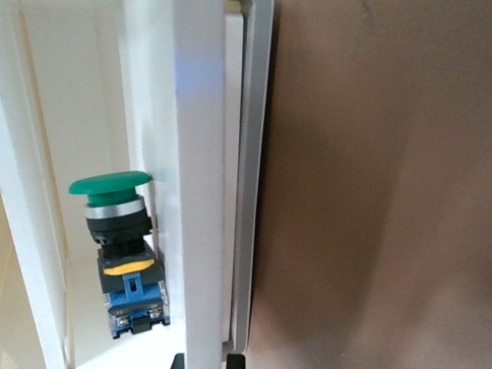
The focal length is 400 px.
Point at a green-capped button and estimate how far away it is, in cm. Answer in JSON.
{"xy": [110, 189], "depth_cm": 20.1}
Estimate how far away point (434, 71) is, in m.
0.131
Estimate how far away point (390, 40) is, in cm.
14.8
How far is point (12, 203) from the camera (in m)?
0.223
